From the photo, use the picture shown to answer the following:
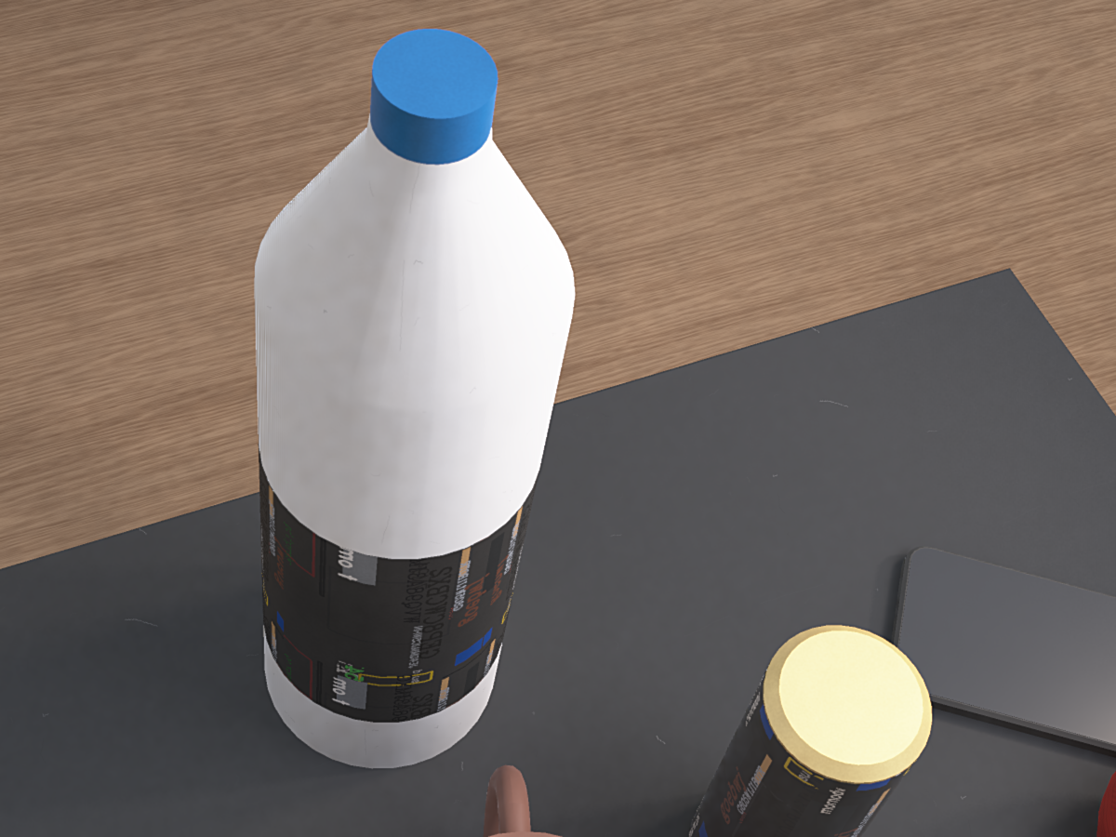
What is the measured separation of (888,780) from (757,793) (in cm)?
4.8

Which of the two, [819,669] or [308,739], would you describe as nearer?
[819,669]

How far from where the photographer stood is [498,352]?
0.46 meters

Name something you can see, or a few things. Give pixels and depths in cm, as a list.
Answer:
- can (819, 740): 52.8 cm

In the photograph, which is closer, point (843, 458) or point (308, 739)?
point (308, 739)

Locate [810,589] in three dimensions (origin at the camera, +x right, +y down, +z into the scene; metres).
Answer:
(0.103, 0.070, 0.715)

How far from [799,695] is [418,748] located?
0.17 meters

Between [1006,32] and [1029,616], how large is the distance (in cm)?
173.1

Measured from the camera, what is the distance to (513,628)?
0.69 metres

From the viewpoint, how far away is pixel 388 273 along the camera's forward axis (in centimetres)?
44.1

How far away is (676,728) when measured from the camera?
0.67m

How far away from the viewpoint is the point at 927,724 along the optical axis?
0.54 meters

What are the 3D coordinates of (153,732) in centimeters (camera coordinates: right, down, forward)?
(-14.9, 11.5, 64.5)

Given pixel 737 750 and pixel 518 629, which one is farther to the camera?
pixel 518 629

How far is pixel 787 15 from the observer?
225.7 centimetres

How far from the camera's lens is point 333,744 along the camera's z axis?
63.7cm

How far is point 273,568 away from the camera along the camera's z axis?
0.57 m

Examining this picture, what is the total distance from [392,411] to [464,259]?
0.05 m
